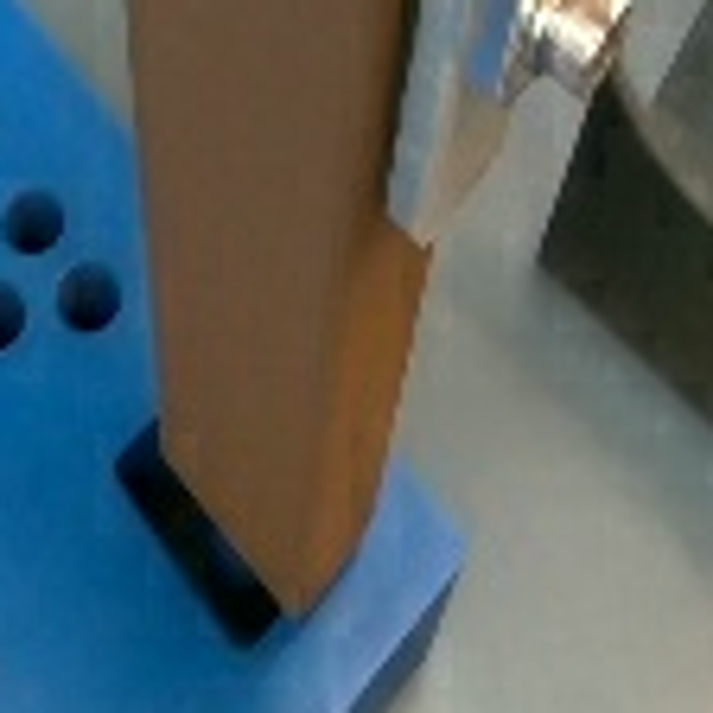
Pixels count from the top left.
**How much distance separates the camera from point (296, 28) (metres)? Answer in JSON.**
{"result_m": 0.126}

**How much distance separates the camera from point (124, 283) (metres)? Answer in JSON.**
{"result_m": 0.279}

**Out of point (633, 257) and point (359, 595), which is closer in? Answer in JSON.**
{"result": "point (359, 595)"}

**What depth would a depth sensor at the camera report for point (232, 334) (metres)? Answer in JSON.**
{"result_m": 0.180}

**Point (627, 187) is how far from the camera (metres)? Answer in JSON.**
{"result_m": 0.325}

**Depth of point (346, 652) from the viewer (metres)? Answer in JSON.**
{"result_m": 0.245}

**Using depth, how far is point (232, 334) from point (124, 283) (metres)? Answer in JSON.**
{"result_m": 0.109}

